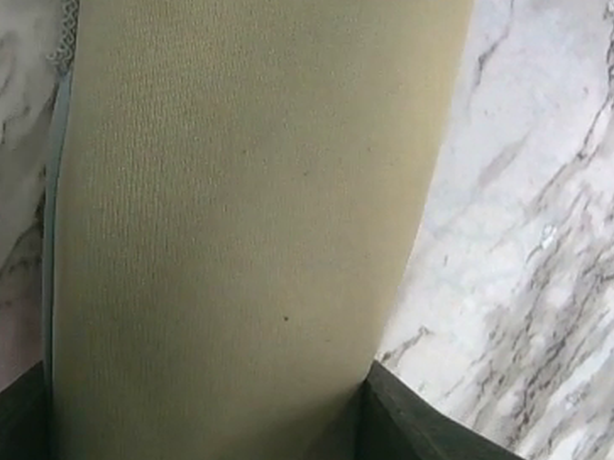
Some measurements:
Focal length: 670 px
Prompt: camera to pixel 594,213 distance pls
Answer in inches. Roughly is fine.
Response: Roughly 9in.

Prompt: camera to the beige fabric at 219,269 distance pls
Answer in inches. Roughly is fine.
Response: Roughly 4in.

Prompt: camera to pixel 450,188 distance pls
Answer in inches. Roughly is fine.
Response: Roughly 8in.

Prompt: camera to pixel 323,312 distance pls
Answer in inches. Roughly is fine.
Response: Roughly 5in.

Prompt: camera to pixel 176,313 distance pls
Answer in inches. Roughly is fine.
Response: Roughly 4in.

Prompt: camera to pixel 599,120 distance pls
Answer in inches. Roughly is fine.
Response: Roughly 8in.

